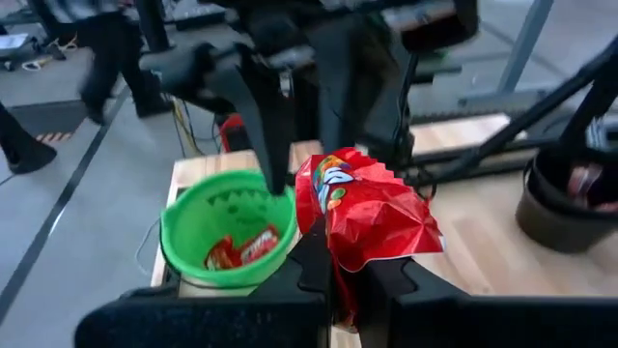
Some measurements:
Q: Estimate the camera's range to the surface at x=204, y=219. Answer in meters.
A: 0.451m
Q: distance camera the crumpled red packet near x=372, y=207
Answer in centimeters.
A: 8.5cm
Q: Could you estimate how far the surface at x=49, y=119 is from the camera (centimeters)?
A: 233.4cm
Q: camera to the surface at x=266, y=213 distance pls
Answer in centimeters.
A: 47.8cm
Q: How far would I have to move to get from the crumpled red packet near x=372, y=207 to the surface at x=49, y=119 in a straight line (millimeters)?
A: 3039mm
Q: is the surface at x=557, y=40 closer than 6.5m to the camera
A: yes
